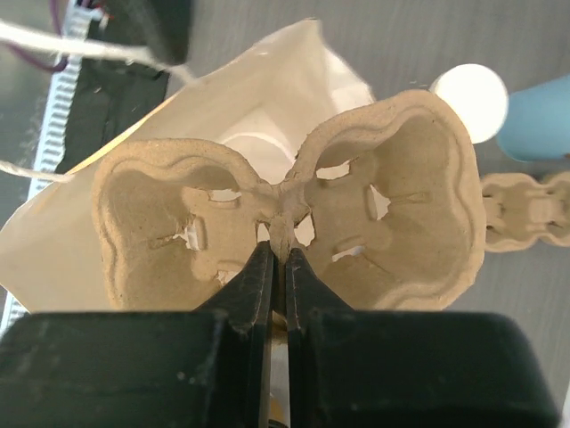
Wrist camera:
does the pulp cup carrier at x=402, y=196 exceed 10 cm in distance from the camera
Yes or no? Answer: Yes.
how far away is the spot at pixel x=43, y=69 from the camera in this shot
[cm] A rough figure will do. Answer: 41 cm.
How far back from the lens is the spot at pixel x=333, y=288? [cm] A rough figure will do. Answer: 17 cm.
